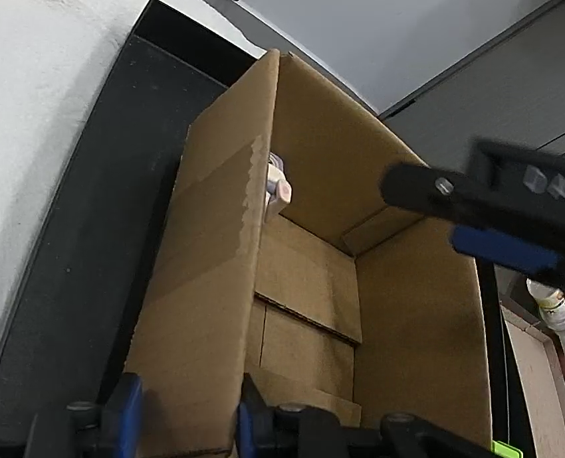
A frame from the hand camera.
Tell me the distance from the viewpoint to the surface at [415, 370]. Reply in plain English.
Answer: The surface at [415, 370] lies at roughly 258 millimetres from the camera.
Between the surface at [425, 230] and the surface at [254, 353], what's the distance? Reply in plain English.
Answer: A string stretched from the surface at [425, 230] to the surface at [254, 353] would measure 139 millimetres.
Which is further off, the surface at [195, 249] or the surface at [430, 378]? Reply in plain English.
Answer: For the surface at [195, 249] versus the surface at [430, 378], the deeper object is the surface at [430, 378].
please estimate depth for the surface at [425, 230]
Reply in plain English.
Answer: From the lens, the surface at [425, 230] is about 312 millimetres away.
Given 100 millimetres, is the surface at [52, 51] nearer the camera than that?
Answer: No.
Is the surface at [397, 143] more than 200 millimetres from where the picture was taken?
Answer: Yes.
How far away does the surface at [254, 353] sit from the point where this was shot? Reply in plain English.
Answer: From the look of it, the surface at [254, 353] is 251 millimetres from the camera.
